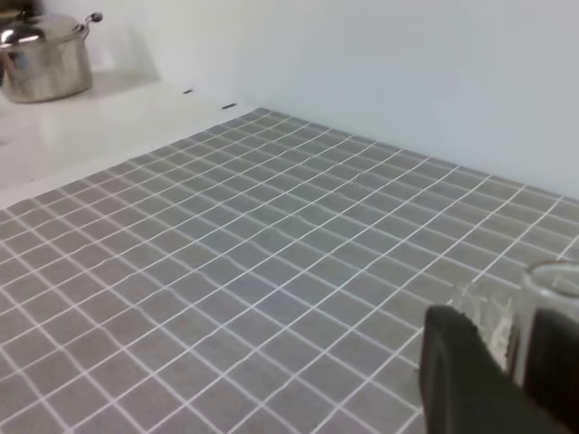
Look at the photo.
Is pixel [351, 196] more remote from the camera than pixel [197, 251]?
A) No
B) Yes
B
Report the depth value at pixel [321, 50].
A) 89 centimeters
B) 154 centimeters
C) 51 centimeters
A
Identify the one closer to the camera: pixel [283, 114] or pixel [340, 191].
A) pixel [283, 114]
B) pixel [340, 191]
B
what's the real distance pixel [340, 191] to pixel [197, 251]
A) 22 centimeters
B) 34 centimeters
A
I'd like the distance from the camera to pixel [203, 369].
A) 80 centimeters
B) 48 centimeters
C) 29 centimeters
B
